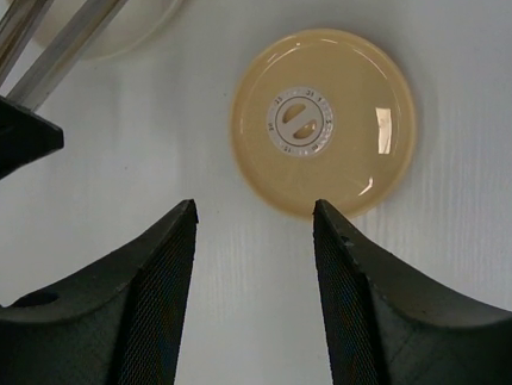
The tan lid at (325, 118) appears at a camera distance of 27.9 centimeters.
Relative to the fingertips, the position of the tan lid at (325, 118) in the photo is higher.
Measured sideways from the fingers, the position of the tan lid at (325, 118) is 4.1 centimeters right.
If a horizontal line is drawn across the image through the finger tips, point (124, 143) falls above it.
